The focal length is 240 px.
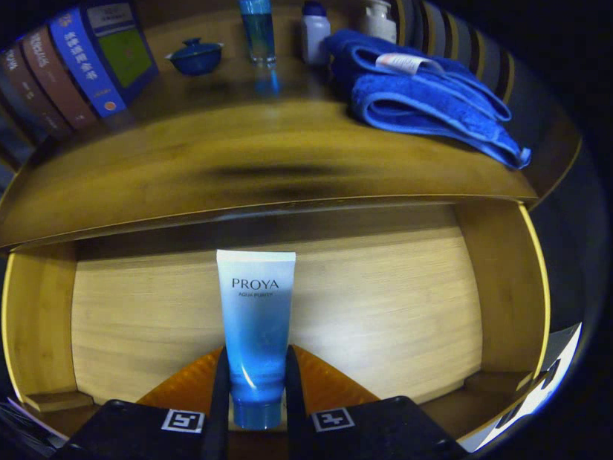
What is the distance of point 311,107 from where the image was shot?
0.169 m

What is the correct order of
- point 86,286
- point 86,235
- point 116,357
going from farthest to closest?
point 86,286
point 116,357
point 86,235

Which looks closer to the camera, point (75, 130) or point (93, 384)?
point (93, 384)

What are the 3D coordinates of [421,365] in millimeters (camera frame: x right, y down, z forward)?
(113, 132, 169)

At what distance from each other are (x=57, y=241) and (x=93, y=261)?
0.361 ft

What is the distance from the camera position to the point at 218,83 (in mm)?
199

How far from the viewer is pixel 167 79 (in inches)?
8.74

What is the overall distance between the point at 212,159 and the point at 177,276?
125mm

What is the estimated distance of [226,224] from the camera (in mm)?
215

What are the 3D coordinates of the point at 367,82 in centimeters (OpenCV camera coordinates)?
(4.4, -10.6, 12.3)

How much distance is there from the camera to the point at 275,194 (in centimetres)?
11.8

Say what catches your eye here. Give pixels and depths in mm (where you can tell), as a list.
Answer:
- small blue lidded bowl [195,55]
- wooden countertop [194,160]: 130 mm
- blue tube [258,337]: 102 mm
- pump bottle [377,18]
- open wooden drawer [40,323]
- white bottle [314,34]

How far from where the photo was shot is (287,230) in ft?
0.711

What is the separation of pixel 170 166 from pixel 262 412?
173 mm

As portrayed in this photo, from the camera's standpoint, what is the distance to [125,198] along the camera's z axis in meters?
0.113

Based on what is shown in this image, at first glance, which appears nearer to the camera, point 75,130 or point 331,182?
point 331,182

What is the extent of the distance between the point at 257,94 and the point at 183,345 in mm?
257

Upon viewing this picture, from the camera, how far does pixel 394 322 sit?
0.186 m
